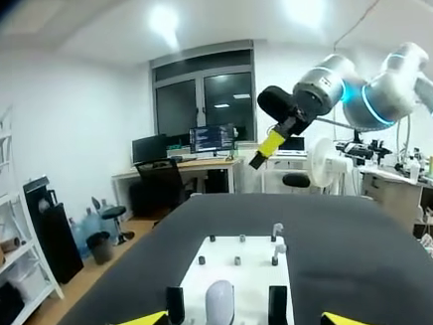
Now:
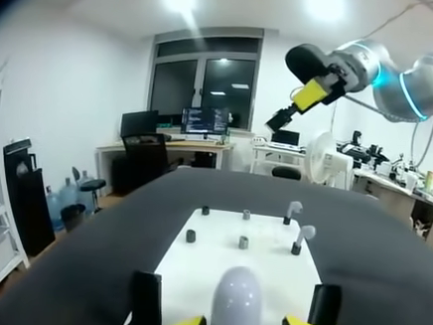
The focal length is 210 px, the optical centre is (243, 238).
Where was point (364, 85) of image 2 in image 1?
[330, 107]
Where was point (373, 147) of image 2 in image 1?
[375, 142]
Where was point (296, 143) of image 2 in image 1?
[302, 148]
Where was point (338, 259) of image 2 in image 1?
[313, 264]
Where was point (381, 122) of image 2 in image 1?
hidden
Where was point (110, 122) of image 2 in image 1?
[122, 149]
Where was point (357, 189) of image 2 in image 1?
[364, 186]
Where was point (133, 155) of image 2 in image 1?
[148, 180]
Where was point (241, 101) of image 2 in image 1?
[245, 111]
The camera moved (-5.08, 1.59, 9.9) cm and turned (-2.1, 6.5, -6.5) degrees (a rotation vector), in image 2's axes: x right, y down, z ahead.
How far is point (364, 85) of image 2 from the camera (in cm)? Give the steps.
In image 1: (330, 107)
Lens distortion: too large to triangulate
Depth by eye ~ 25.3 cm
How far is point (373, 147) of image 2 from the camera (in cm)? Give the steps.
In image 1: (375, 142)
Lens distortion: too large to triangulate
Depth by eye ~ 147.6 cm
